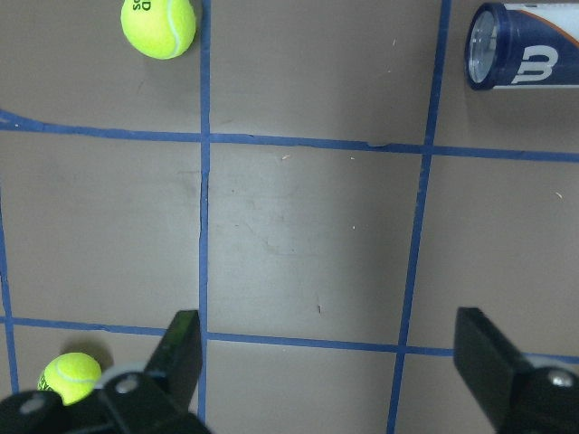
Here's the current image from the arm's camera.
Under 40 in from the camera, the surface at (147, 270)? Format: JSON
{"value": true}
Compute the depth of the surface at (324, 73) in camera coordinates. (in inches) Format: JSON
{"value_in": 17.3}
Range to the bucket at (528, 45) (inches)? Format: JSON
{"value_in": 14.1}
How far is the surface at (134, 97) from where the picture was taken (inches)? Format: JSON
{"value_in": 17.8}
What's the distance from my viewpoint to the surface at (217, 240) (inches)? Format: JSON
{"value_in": 19.1}
